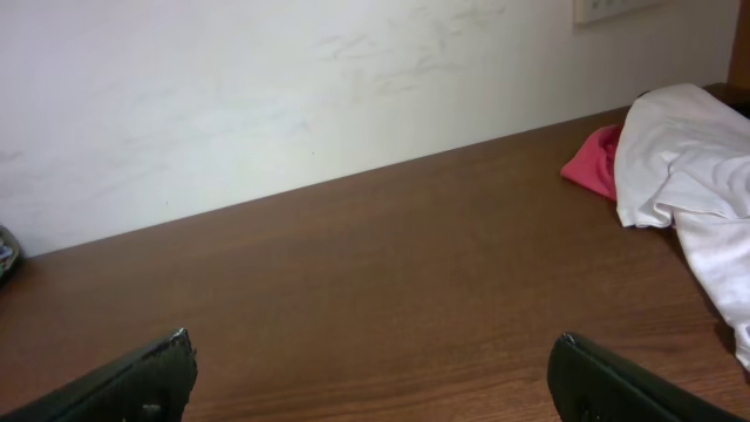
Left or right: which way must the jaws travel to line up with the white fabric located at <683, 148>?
right
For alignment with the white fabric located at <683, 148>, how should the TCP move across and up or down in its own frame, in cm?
31.5 to the right / 3.1 down
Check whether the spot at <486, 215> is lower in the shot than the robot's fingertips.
no
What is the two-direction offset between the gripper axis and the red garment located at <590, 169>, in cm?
25.1 to the right / 6.8 down
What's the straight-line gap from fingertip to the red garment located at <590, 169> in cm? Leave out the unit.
43.4
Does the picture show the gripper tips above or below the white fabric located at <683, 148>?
below
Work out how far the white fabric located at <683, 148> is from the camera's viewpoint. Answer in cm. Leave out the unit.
38.2
